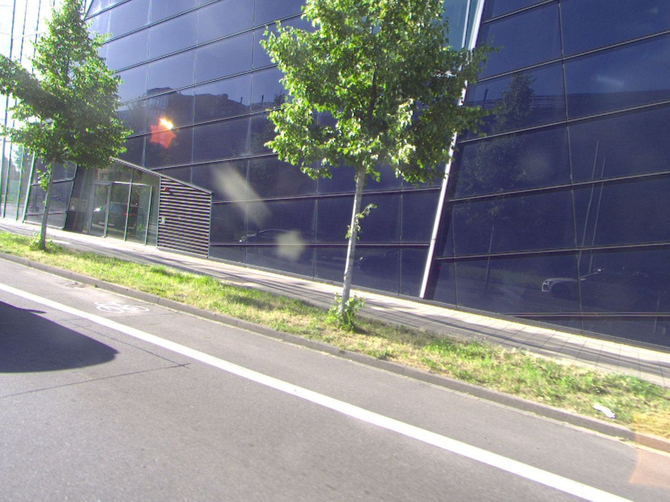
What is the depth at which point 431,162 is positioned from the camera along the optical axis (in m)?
8.47

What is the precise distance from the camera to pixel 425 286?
38.7ft

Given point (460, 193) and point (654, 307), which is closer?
point (654, 307)

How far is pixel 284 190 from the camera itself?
14346 millimetres

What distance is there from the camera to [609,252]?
379 inches

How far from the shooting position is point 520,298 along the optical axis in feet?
34.6

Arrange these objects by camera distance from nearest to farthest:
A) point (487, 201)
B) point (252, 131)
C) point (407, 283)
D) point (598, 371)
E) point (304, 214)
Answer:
point (598, 371), point (487, 201), point (407, 283), point (304, 214), point (252, 131)

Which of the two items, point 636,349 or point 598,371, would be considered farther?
point 636,349

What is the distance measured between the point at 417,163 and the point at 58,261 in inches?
351

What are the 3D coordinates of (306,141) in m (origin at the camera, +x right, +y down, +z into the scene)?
(-0.42, -1.59, 7.11)

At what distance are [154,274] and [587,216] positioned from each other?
9876mm

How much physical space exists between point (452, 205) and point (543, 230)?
216 cm

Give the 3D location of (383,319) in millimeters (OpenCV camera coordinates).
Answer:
(934, 1271, 9048)

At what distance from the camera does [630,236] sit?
945 cm

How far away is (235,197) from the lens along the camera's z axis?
15500mm

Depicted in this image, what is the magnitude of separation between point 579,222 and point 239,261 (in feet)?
32.4

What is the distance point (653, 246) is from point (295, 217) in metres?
8.99

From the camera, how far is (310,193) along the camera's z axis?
13796 mm

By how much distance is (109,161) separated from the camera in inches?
541

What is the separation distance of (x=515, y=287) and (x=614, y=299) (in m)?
1.95

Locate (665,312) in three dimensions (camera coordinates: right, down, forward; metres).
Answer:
(6.47, 1.15, 9.06)

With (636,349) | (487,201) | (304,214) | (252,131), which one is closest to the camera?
(636,349)

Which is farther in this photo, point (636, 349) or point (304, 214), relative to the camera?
point (304, 214)
